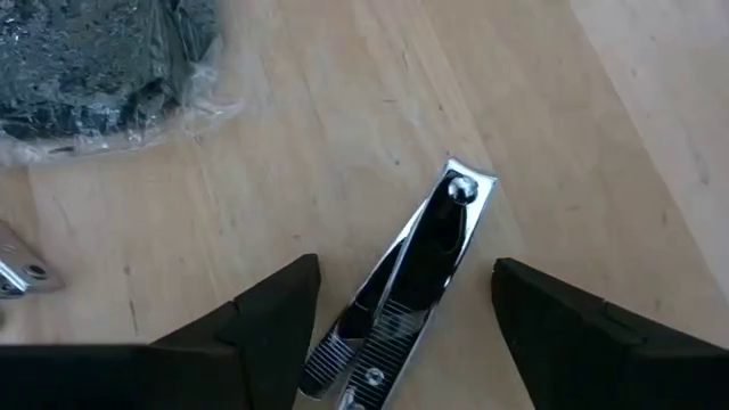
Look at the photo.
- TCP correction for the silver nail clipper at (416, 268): Right: 0.3 centimetres / up: 0.6 centimetres
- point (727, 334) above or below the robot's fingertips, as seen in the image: Below
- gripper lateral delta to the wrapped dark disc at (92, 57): Left: 8.8 centimetres
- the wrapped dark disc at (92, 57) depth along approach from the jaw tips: 1.6 centimetres
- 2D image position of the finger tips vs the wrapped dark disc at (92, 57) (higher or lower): Lower
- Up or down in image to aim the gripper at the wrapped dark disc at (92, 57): Up
